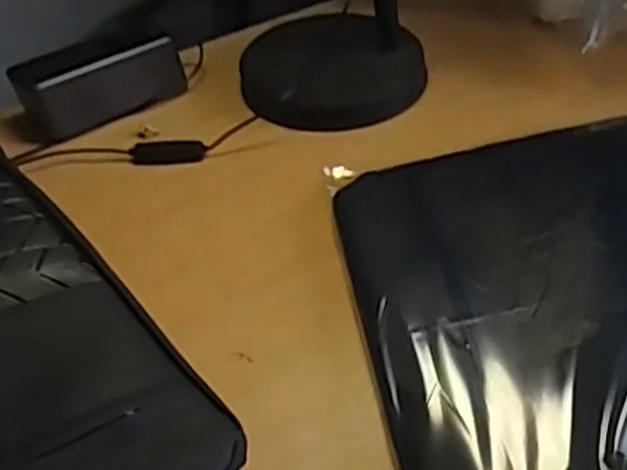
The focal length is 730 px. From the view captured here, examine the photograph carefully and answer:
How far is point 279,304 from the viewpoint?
1.659 feet

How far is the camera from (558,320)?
419 mm

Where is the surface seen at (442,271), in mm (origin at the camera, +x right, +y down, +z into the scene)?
(85, 24, 477)

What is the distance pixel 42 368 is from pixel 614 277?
31.9 cm

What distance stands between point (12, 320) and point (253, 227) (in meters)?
0.221

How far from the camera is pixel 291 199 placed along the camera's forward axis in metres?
0.585

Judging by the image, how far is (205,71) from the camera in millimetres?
743

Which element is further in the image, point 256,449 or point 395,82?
point 395,82

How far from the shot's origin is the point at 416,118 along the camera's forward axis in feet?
2.182

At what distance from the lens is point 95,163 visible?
650mm

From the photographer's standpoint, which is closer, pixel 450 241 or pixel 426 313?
pixel 426 313

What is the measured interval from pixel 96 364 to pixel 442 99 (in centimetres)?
44.0

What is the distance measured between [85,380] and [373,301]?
0.192m

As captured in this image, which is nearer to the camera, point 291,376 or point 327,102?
point 291,376

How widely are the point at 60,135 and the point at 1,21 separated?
64.7cm

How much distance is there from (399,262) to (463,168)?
0.390 ft

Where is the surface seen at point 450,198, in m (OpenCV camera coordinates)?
(0.102, -0.027, 0.539)

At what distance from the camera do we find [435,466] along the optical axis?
0.362m

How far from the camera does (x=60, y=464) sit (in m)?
0.298

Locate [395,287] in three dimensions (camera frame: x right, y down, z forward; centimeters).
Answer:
(5.4, 3.4, 47.3)

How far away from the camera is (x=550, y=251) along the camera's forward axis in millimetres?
472

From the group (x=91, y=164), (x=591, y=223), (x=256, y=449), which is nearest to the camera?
(x=256, y=449)

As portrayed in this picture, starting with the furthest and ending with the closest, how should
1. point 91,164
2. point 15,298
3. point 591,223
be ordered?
point 91,164
point 591,223
point 15,298
